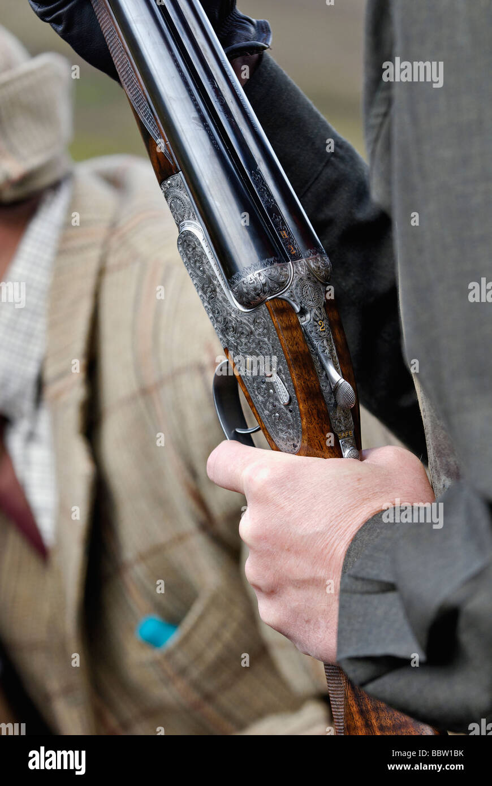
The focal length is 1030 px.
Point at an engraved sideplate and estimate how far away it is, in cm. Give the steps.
Position in the image: (260, 324)
Endpoints: (175, 176), (345, 457)
Size in the image = √((345 - 175)² + (457 - 176)²) = 328 px
Physical size ≈ 16.0 cm
Distance from the camera = focal length · physical size / size in the image = 1030 · 16.0 / 328 = 50.2 cm
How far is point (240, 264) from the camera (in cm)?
48.6
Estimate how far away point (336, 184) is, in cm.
60.1
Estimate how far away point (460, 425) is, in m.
0.369
